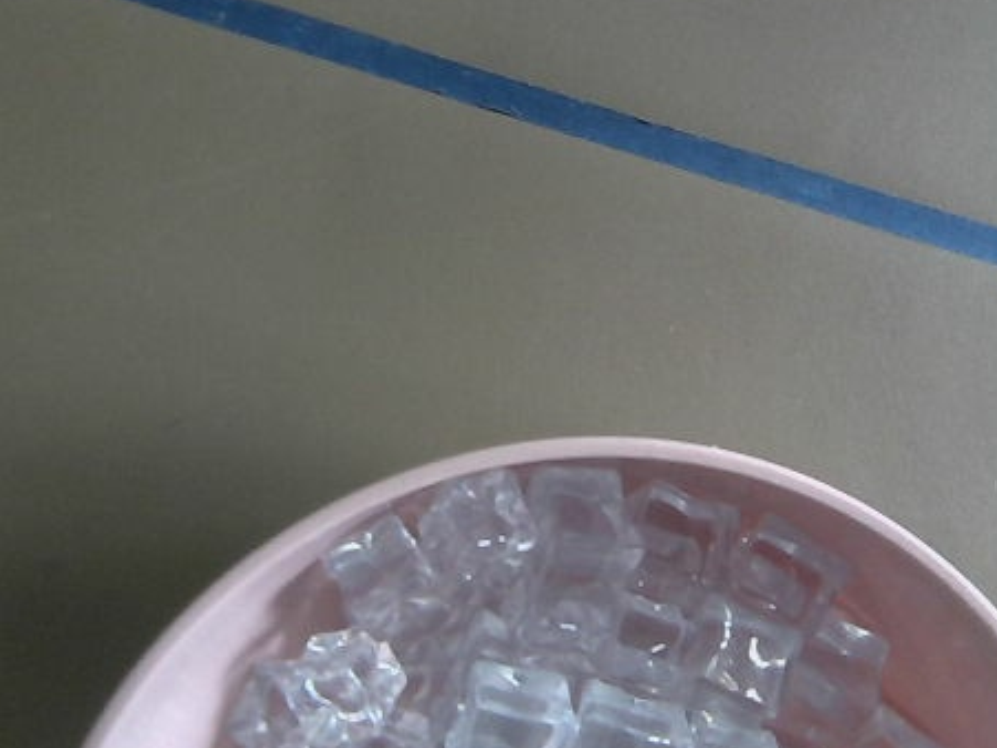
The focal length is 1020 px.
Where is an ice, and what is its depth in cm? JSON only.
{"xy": [788, 578], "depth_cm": 23.5}
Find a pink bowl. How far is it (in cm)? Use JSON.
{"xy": [960, 673], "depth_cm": 21.9}
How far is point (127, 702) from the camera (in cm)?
17.6
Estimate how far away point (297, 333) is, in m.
0.273
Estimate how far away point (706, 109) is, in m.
0.280
